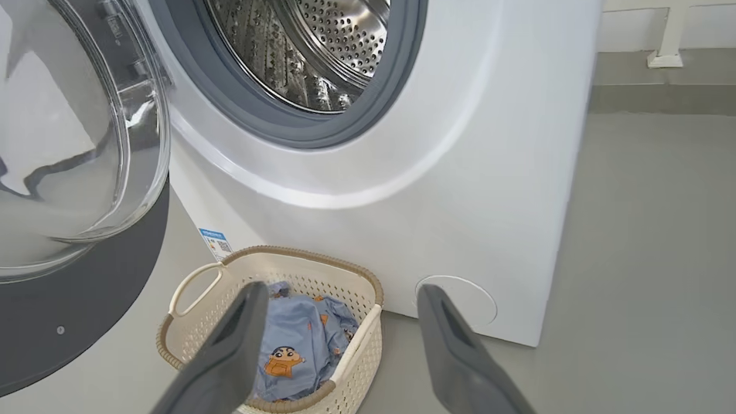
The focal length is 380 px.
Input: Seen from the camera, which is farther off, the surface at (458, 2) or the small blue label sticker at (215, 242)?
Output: small blue label sticker at (215, 242)
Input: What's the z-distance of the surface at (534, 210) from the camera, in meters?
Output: 0.375
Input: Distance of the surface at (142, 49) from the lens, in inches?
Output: 17.9
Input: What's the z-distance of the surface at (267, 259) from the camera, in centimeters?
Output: 59.0
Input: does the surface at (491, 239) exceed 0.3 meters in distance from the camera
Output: Yes
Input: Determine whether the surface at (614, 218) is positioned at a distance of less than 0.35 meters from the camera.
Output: No
